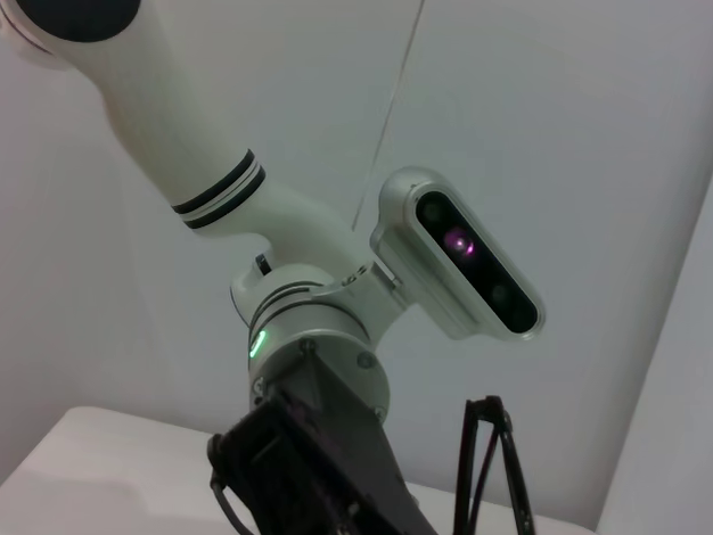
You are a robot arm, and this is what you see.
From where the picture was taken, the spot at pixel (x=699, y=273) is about 70.8 centimetres away.
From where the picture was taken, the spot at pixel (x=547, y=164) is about 69.4 centimetres away.
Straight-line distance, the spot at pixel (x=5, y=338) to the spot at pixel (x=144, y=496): 21.2 centimetres.
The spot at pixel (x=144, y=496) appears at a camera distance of 55.2 centimetres.
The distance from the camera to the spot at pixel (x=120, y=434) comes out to 65.5 centimetres.
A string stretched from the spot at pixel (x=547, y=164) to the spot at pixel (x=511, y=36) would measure 12.9 centimetres.
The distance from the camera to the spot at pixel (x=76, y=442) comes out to 60.8 centimetres.
